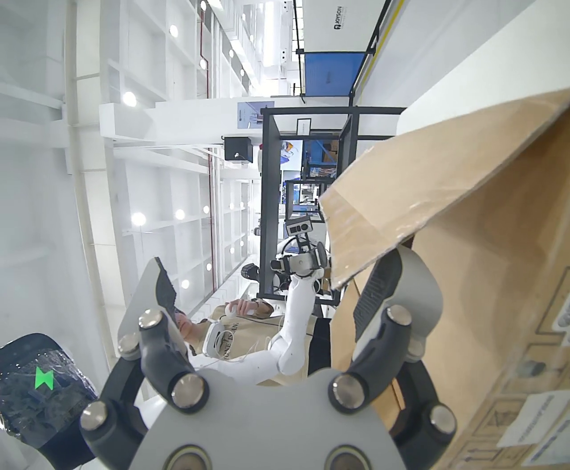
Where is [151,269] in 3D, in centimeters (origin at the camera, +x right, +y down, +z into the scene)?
(-5.5, 1.5, 9.6)

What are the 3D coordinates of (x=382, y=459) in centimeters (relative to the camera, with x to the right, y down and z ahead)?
(2.6, 5.3, 4.8)

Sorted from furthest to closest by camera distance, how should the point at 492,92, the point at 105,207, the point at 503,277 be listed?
the point at 105,207 > the point at 492,92 > the point at 503,277

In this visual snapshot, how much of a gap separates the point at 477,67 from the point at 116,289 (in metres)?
4.704

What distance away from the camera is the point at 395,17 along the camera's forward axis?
2009 millimetres

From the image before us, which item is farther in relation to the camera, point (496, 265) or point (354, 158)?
point (354, 158)

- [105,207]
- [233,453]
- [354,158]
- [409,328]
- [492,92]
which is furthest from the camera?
[105,207]

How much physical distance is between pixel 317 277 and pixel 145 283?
0.565 meters

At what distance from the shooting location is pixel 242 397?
5.9 cm

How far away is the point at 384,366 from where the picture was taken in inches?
2.51

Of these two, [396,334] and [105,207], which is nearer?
[396,334]

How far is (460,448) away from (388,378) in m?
0.131

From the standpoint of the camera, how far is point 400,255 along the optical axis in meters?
0.087

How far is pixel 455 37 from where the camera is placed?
1.162m

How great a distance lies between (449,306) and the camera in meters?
0.139

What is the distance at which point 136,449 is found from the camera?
0.058m

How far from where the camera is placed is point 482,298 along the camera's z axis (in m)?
0.114

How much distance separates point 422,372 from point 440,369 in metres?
0.099

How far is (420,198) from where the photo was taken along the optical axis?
0.097 metres

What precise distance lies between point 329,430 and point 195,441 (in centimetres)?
3.3

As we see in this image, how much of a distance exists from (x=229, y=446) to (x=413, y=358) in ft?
0.217

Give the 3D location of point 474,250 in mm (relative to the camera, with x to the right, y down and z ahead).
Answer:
(120, 8, 122)

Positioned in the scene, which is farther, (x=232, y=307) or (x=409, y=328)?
(x=232, y=307)
